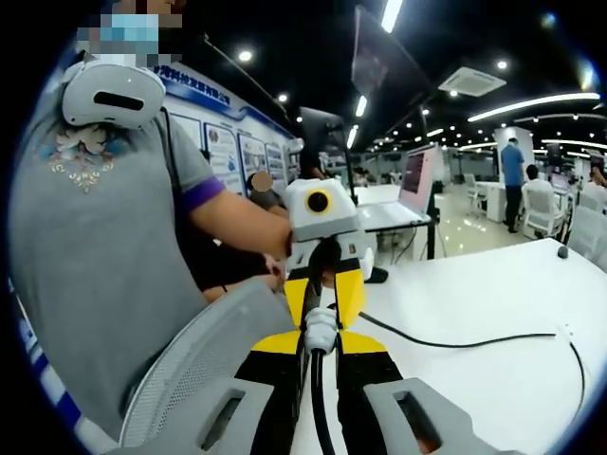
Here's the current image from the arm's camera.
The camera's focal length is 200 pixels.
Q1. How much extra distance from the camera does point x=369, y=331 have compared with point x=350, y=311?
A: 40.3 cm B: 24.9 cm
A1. B

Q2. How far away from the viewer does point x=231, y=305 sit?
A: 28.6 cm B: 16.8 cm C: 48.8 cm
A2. A

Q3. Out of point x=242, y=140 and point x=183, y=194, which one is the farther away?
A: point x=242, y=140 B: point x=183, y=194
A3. A

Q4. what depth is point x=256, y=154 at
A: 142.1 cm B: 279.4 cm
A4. B

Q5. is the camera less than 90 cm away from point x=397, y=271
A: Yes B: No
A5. A

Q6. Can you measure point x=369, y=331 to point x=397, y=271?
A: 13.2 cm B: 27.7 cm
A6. B

